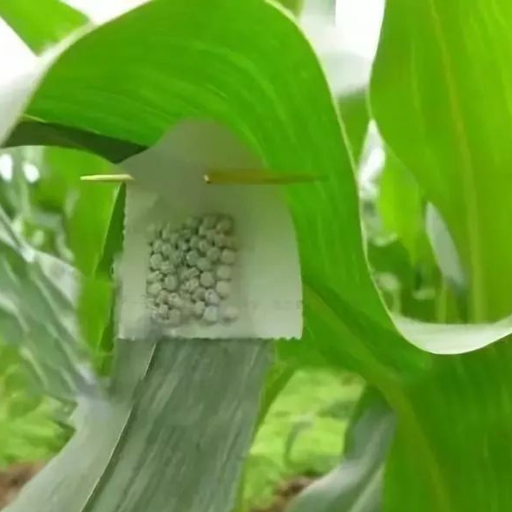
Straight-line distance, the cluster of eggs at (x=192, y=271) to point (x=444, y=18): 101 mm.
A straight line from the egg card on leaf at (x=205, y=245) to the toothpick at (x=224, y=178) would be 20 mm long.
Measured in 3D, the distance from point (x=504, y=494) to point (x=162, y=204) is 149 mm.
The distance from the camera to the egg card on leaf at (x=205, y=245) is 337 mm.
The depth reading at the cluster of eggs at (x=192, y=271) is 341 mm.
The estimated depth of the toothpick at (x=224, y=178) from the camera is 326 mm.
